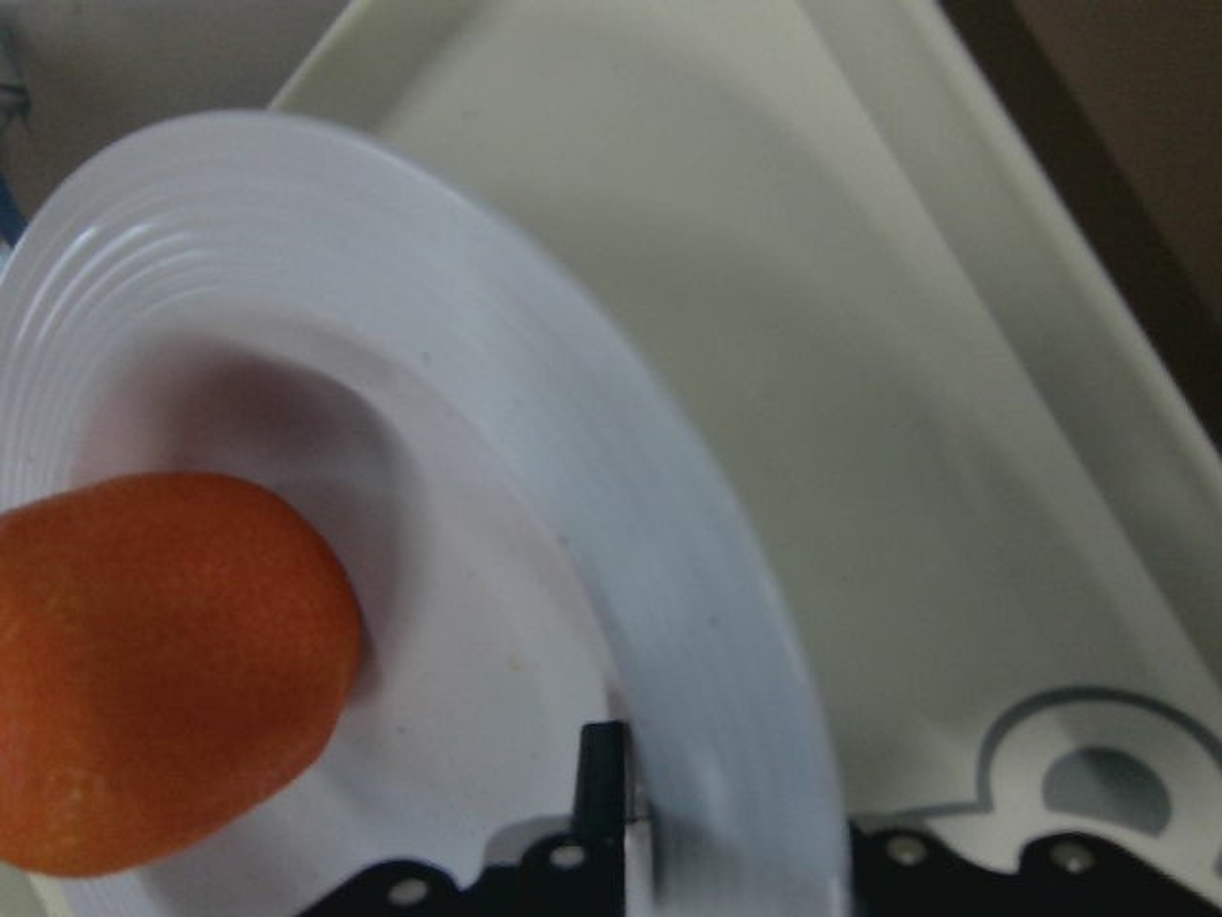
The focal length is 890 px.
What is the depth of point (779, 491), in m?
0.147
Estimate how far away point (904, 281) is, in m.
0.131
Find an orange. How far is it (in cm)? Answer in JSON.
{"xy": [180, 616], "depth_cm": 15.6}
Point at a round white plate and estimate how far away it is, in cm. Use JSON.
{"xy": [249, 295], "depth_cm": 15.0}
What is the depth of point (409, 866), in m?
0.112
